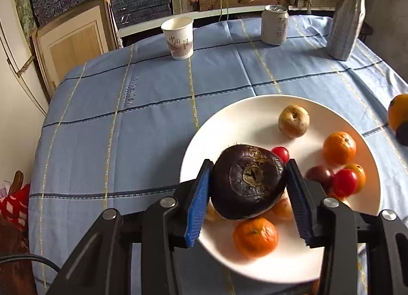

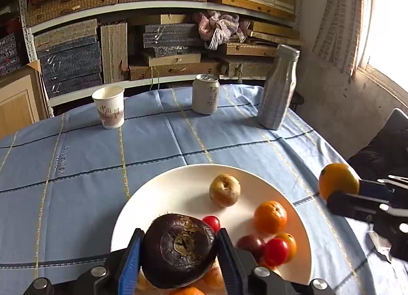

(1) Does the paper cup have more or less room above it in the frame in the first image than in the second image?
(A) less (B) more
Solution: (A) less
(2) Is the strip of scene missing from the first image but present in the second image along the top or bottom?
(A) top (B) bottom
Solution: (A) top
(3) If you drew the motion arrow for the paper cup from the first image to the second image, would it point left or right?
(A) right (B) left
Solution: (B) left
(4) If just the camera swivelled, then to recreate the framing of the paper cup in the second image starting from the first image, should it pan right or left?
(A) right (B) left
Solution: (A) right
